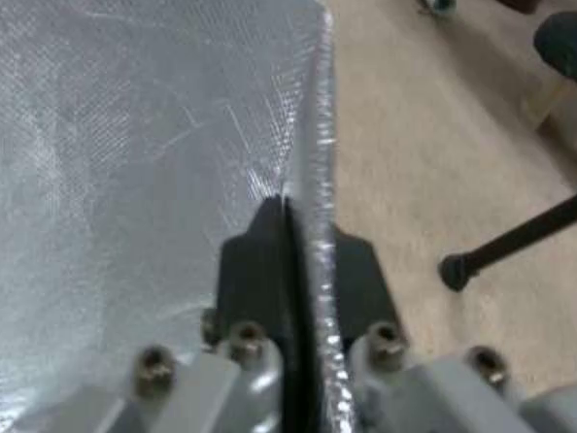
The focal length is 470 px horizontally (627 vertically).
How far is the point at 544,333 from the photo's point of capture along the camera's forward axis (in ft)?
1.75

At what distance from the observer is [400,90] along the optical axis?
2.519ft

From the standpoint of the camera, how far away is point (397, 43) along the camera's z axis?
0.88 metres

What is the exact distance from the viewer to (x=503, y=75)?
3.156 ft

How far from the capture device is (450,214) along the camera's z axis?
1.963ft

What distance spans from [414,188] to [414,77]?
0.26 metres

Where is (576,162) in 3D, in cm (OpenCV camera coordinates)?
(47.8, -6.8, 82.9)

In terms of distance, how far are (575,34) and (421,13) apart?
1.059ft

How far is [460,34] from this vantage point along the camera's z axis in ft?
3.32

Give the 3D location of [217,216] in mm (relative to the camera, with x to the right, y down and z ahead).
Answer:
(-28, 0, 178)

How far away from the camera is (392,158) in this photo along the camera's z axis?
2.095 ft

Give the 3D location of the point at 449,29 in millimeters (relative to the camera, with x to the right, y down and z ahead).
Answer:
(329, -290, 1004)

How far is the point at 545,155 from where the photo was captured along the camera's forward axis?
2.630 ft

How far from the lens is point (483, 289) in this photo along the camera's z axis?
0.54 metres
